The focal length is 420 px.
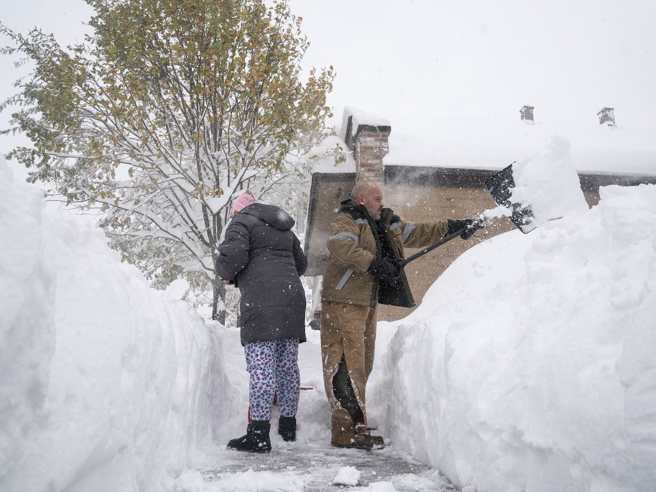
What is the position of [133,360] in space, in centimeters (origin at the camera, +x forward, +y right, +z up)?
(160, -75, -44)

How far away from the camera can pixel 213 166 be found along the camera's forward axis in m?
6.16

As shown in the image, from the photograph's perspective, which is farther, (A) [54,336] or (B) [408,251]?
(B) [408,251]

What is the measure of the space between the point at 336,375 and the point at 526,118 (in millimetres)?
12367

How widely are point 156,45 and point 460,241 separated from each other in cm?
532

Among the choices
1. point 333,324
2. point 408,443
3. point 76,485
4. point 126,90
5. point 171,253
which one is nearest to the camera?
point 76,485

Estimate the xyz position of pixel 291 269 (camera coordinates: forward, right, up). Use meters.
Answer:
(3.04, -0.27, -0.17)

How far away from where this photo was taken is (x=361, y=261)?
10.1 feet

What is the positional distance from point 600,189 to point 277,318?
1.96 metres

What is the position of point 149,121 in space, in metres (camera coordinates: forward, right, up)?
(5.89, -2.52, 1.76)

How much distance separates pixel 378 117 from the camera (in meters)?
6.73

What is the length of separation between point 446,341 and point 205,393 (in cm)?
162

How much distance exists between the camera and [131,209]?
6.62 metres

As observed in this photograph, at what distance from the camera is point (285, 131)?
5.86 metres

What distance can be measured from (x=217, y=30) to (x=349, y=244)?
4.02 metres

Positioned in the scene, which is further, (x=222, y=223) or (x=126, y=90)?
(x=222, y=223)

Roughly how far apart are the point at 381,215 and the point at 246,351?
62.2 inches

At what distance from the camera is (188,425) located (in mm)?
2292

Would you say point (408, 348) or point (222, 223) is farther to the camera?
point (222, 223)

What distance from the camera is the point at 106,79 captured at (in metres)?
5.70

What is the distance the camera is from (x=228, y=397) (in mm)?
3467

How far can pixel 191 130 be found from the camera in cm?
615

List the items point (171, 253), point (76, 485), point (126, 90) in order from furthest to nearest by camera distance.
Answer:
1. point (171, 253)
2. point (126, 90)
3. point (76, 485)
